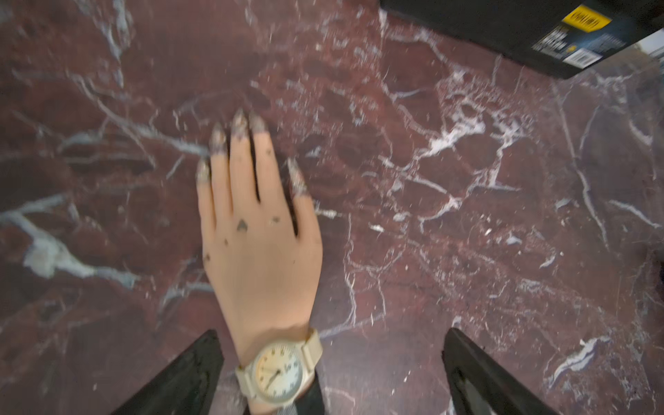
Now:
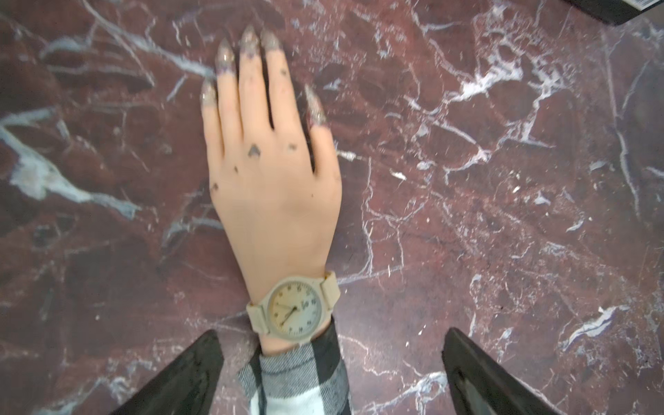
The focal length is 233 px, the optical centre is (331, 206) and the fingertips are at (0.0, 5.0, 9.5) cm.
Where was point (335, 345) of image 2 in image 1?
[319, 403]
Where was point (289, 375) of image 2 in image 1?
out of view
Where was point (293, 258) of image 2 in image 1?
[277, 322]
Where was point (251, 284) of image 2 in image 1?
[239, 348]
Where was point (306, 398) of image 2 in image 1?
out of view
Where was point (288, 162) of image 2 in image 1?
[272, 234]
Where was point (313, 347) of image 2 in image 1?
[296, 408]
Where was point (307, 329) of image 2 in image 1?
[290, 392]
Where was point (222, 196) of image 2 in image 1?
[214, 266]
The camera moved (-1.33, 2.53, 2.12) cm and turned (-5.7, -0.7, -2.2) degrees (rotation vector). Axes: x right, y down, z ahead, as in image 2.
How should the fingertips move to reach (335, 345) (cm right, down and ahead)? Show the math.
Same point in image 1: (319, 403)
Lens distortion: small, but non-square pixels can throw off triangulation
Depth by eye ≈ 14.2 cm
Right of the camera ≈ 0.3 cm
Down from the camera ≈ 7.9 cm
From the fingertips = (right, down, depth) − fingertips = (0.3, 7.9, 14.2) − (0.0, 5.0, 9.5) = (0.3, 2.9, 4.7) cm
Between the fingers? no
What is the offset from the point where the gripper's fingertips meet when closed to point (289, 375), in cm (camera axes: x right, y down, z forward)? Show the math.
Same point in image 1: out of view, so can't triangulate
Depth by eye ≈ 12.8 cm
Right of the camera ≈ -2.3 cm
Down from the camera ≈ 8.7 cm
From the fingertips = (right, down, depth) − fingertips = (-2.3, 8.7, 12.8) − (0.0, 5.0, 9.5) = (-2.3, 3.7, 3.3) cm
Between the fingers? no
